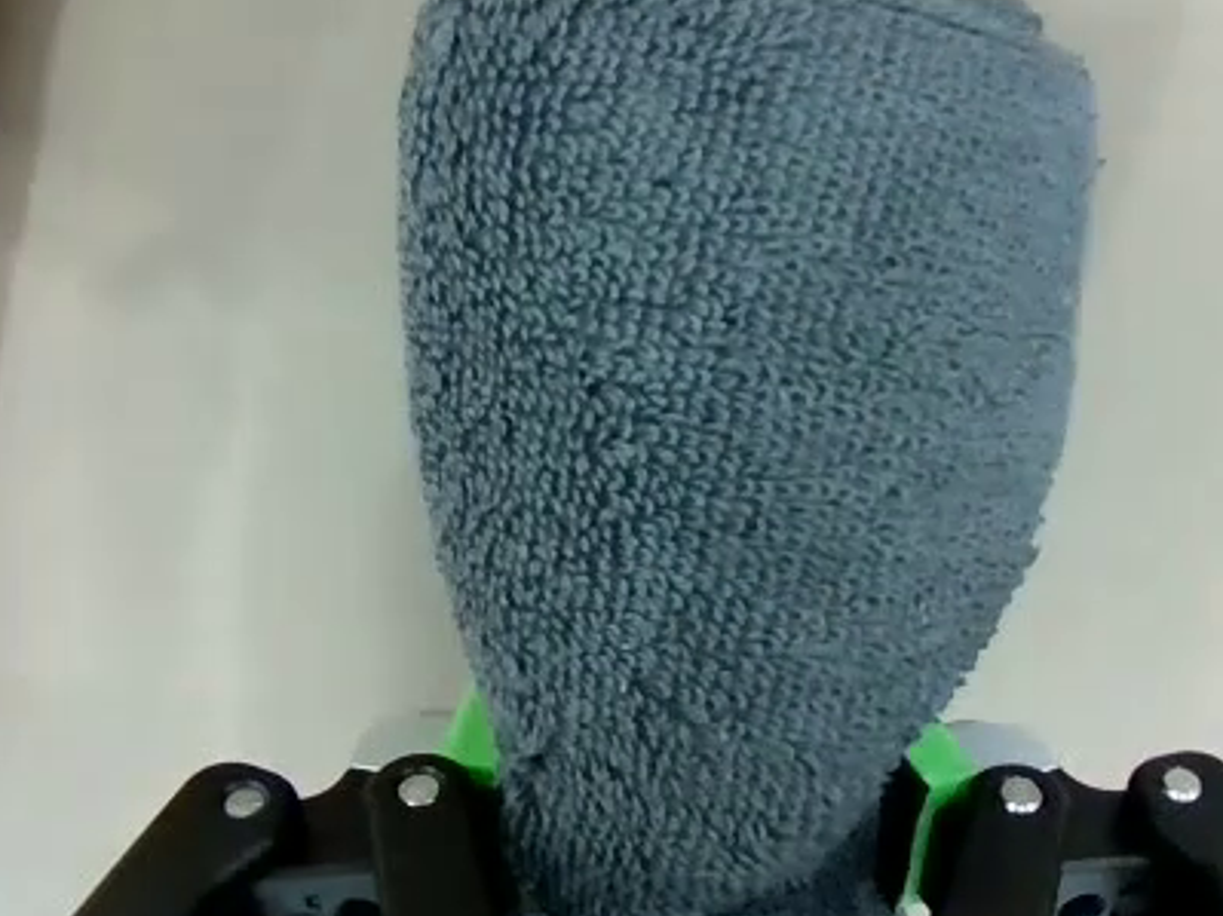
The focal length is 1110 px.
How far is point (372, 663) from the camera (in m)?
0.213
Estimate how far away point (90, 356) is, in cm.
19.1
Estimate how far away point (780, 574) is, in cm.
9.7
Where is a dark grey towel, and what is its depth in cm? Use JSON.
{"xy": [746, 390], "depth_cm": 9.2}
